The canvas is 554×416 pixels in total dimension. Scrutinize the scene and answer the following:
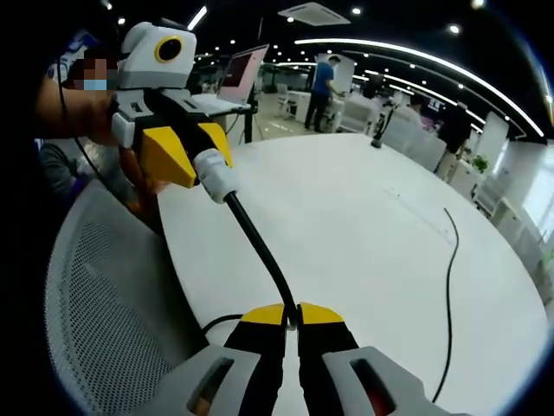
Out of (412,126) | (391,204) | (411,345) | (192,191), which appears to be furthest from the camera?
(412,126)

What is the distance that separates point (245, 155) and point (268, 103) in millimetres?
4862

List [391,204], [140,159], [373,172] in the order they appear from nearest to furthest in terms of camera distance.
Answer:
1. [140,159]
2. [391,204]
3. [373,172]

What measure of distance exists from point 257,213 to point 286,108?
4.363 m

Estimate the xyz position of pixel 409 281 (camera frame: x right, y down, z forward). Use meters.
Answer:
(0.230, 0.123, 0.266)

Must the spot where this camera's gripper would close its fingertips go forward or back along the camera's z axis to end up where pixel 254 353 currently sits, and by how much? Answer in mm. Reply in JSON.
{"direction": "back", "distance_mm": 74}

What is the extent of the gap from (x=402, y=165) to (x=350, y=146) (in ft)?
0.944

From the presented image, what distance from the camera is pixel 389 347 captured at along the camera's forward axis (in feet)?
0.577

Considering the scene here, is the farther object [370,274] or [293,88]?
[293,88]

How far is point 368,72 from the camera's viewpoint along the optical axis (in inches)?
160.04

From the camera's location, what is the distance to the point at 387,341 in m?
0.185

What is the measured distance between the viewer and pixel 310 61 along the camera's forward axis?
4.205 meters

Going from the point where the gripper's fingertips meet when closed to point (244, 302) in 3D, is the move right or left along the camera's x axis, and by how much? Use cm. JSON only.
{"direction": "left", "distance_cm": 5.9}

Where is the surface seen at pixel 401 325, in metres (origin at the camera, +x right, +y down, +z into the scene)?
(0.179, 0.171, 0.202)

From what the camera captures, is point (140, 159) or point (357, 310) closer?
point (140, 159)

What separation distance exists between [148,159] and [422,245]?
0.493 meters

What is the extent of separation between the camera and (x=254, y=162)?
1.730 ft

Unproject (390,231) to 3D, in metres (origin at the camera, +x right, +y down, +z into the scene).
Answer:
(0.238, 0.038, 0.364)

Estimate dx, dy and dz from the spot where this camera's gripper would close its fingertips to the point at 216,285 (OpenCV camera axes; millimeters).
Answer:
(-102, 39, 110)

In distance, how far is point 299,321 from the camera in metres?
0.080

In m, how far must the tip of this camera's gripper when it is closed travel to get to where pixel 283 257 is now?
0.162

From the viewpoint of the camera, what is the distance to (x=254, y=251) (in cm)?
29.0

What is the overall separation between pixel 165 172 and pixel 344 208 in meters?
0.377

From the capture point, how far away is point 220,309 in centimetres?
20.8

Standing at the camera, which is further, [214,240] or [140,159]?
[214,240]

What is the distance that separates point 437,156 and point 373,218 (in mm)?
925

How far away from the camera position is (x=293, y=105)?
3.741 m
